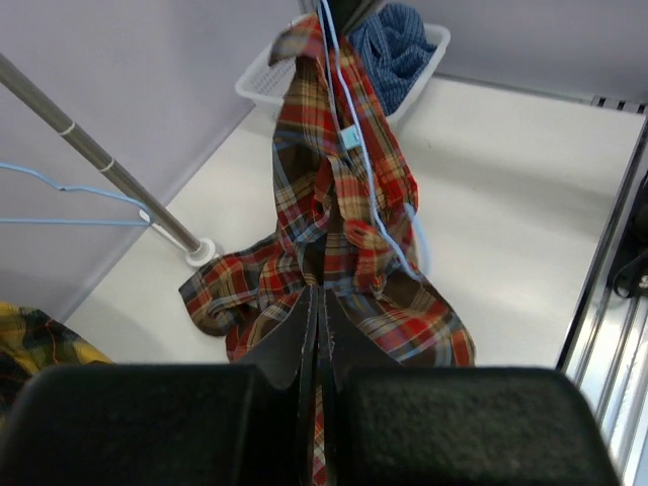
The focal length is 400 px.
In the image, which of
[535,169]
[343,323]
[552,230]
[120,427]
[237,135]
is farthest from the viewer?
[237,135]

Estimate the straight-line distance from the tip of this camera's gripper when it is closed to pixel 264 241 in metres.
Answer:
0.534

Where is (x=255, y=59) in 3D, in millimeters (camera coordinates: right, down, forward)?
(-142, -381, 797)

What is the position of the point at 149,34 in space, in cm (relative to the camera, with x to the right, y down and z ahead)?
(-29.5, -35.5, 65.3)

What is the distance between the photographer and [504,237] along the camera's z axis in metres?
0.585

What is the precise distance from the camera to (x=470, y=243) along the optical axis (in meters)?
0.591

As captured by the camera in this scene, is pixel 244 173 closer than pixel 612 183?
No

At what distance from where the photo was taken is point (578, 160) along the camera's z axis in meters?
0.626

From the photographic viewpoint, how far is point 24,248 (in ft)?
2.019

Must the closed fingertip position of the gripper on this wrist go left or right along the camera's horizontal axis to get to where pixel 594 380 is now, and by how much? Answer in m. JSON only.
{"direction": "right", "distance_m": 0.025}

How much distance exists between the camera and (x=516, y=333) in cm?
51.1

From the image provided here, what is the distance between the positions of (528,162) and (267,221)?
449mm

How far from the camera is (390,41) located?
2.312 feet

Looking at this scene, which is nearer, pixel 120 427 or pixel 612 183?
pixel 120 427

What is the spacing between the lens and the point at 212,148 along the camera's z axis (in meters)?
0.841

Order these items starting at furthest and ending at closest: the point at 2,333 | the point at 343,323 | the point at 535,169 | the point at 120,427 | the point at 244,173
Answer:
1. the point at 244,173
2. the point at 535,169
3. the point at 2,333
4. the point at 343,323
5. the point at 120,427

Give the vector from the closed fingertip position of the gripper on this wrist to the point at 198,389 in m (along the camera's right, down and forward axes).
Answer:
(-0.011, -0.005, -0.109)

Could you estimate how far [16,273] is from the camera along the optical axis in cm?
62.0

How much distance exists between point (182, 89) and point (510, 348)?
0.709 meters

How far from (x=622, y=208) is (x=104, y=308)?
0.842 m

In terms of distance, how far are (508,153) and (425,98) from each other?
0.681 feet

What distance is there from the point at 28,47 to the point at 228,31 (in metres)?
0.364

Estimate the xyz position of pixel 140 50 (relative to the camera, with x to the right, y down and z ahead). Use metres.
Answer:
(-0.309, -0.327, 0.650)

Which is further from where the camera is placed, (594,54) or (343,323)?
(594,54)

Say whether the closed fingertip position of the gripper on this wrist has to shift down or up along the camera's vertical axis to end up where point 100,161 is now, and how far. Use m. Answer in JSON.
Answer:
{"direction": "up", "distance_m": 0.118}

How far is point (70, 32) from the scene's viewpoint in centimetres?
56.0

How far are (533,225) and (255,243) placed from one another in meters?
0.439
